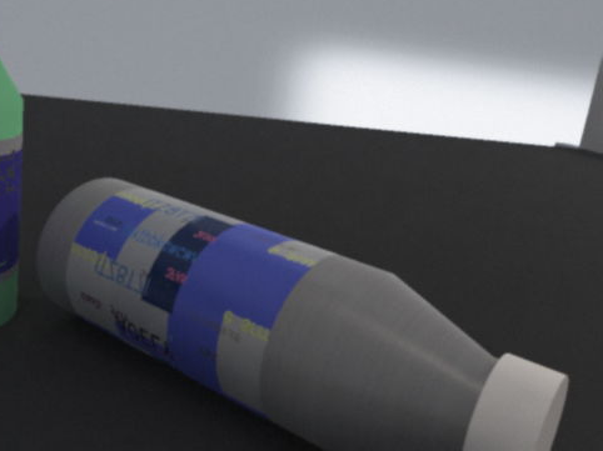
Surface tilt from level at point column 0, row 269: 90 degrees
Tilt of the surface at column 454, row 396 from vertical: 31 degrees
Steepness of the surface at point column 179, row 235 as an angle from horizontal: 32 degrees
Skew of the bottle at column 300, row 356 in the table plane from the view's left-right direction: 34 degrees
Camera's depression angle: 16 degrees
